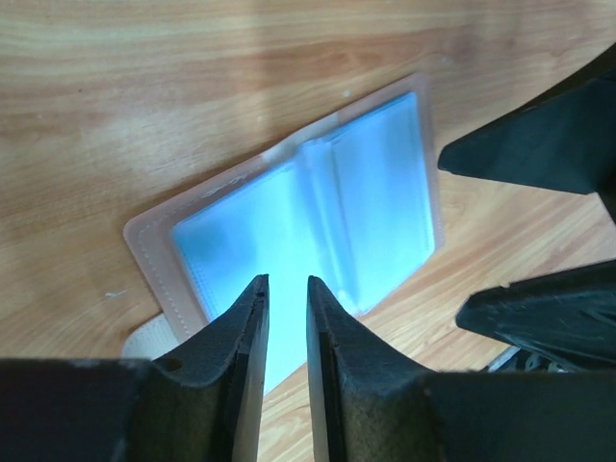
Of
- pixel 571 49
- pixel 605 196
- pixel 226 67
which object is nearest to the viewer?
pixel 226 67

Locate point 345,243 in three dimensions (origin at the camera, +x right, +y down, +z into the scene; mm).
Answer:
(18, 6, 204)

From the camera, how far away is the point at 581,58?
0.311 metres

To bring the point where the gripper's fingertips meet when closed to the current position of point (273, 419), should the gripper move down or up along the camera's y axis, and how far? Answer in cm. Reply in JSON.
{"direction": "down", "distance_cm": 8.1}

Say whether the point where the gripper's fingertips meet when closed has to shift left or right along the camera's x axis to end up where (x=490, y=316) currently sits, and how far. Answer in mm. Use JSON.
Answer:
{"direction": "right", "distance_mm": 66}

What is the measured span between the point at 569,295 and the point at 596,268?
11mm

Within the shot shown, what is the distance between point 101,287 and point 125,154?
47mm

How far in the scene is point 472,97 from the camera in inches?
9.55

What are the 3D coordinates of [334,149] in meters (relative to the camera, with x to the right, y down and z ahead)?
(0.011, -0.036, 0.184)

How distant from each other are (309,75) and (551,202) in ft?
0.903

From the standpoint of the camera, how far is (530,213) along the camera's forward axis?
13.17 inches

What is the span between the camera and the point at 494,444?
3.0cm

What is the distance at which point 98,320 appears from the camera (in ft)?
0.477

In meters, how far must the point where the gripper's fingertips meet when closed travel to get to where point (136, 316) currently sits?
0.059

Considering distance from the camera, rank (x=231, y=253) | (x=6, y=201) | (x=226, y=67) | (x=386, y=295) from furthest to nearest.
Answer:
(x=386, y=295), (x=231, y=253), (x=226, y=67), (x=6, y=201)

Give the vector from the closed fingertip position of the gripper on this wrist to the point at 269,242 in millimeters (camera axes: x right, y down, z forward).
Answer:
(-9, -14, 30)

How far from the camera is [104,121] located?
0.129 metres

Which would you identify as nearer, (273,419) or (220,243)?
(220,243)

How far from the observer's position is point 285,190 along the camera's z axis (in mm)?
175

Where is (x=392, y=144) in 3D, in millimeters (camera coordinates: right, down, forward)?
(41, -42, 206)

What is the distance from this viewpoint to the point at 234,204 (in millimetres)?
164

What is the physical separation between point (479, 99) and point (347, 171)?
0.112 metres

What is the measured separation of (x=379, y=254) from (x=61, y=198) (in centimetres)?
15.3

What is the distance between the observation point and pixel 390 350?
0.085 metres

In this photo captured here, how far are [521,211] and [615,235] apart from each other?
0.813 feet

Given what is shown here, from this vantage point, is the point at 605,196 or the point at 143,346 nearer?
the point at 143,346

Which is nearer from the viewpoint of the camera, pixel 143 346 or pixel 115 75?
pixel 115 75
